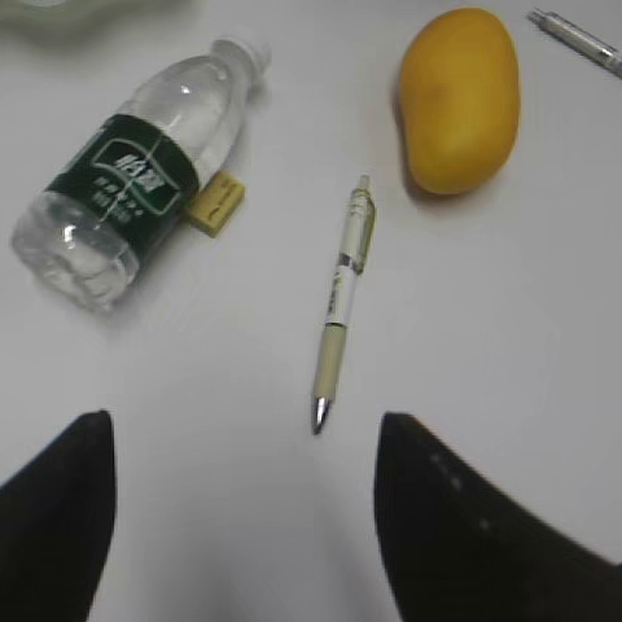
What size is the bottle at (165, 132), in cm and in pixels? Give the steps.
True span ≈ 17.1 cm
Endpoints: (50, 284), (241, 34)
Apparent span = √((241 - 50)² + (284 - 34)²) = 315 px
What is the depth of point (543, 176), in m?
0.377
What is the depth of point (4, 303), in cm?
32.1
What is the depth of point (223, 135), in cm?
33.1
